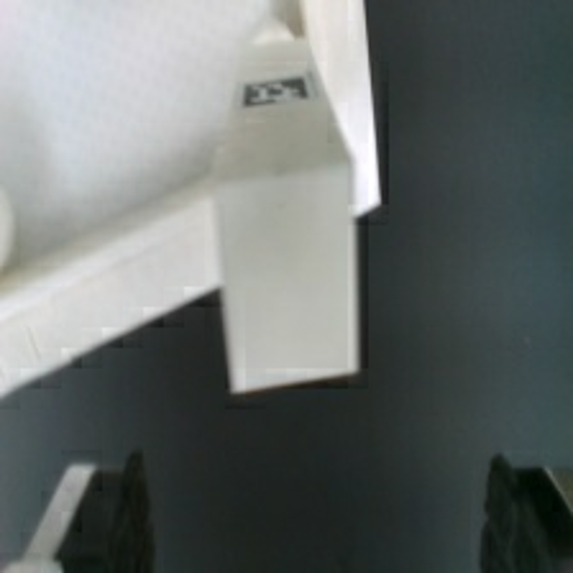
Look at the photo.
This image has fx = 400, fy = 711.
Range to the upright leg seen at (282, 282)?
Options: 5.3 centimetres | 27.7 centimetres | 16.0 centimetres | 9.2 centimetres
9.2 centimetres
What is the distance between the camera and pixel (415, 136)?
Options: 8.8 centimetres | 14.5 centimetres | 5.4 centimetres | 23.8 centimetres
23.8 centimetres
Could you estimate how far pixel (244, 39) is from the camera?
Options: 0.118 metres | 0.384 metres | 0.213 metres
0.213 metres
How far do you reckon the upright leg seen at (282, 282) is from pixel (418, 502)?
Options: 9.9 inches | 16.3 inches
9.9 inches
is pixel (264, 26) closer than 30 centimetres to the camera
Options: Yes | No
Yes
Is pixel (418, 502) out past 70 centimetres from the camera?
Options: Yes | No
No
